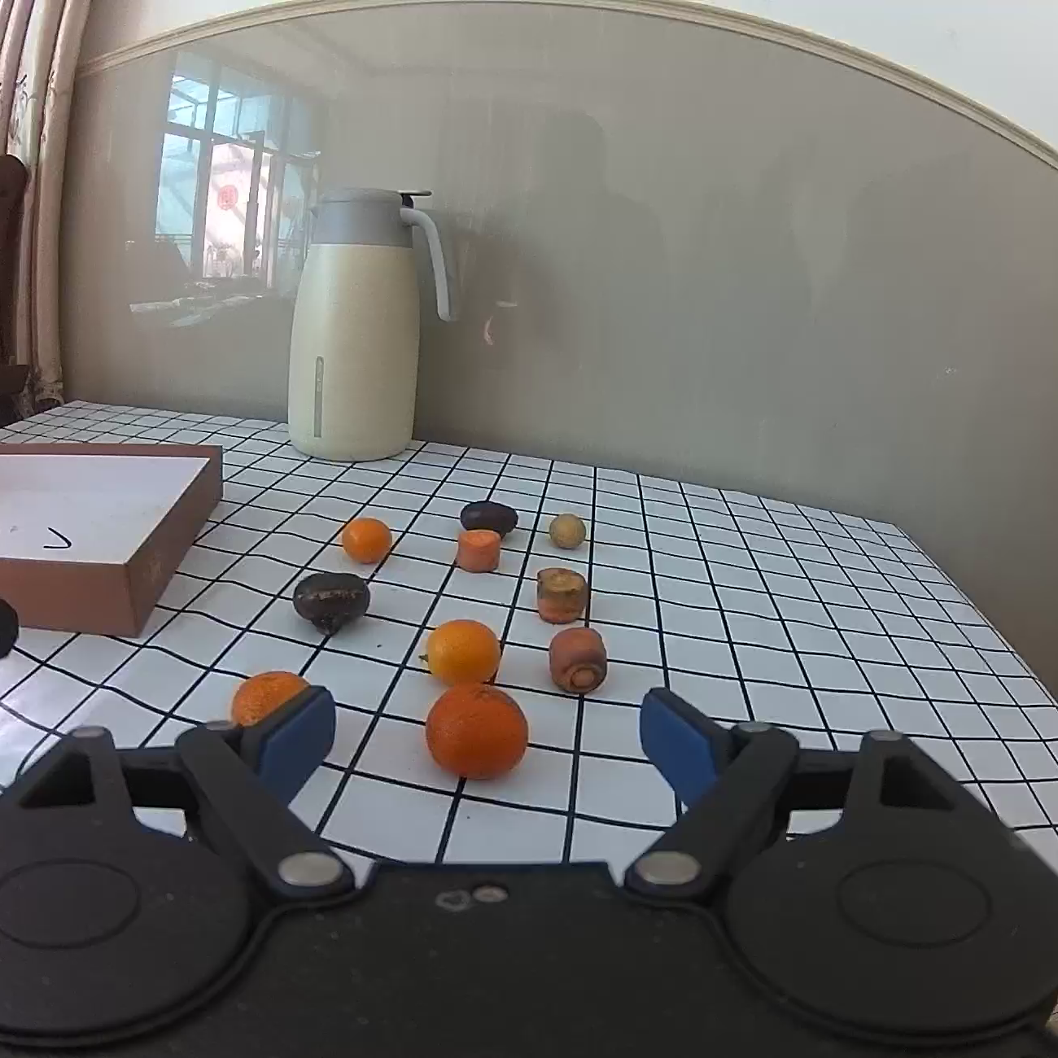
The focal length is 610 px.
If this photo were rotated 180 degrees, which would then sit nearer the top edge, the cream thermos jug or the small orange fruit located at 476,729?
the small orange fruit
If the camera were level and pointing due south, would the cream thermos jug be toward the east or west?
east
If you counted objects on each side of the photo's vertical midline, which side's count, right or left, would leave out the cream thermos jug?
right
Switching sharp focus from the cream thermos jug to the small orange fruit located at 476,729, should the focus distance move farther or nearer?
nearer
